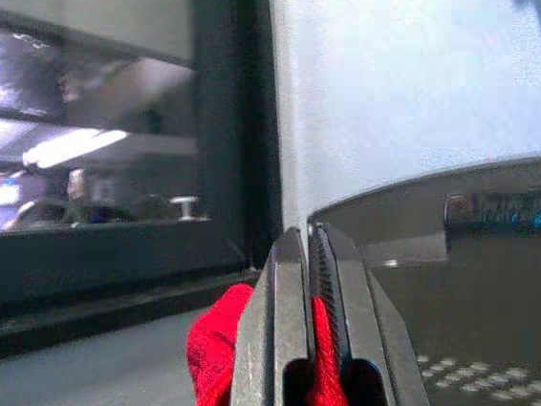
I want to know how far the point at x=396, y=355 is from the point at x=412, y=93. I need it in m. Return JSON.
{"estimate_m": 0.439}
If you stretched a string from the point at x=325, y=0 straight to the point at x=326, y=321, how long would it be? I need it in m. Return JSON.
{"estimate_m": 0.565}
From the camera, how far is the point at x=325, y=0? I need it in m. Return JSON.
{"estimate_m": 0.543}
What's the distance between the point at x=124, y=262 and the point at x=356, y=99? I need it in m. Return JSON.
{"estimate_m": 0.355}
Guess how far the point at x=172, y=247 is from the lens. I need it in m. Return JSON.
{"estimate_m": 0.494}
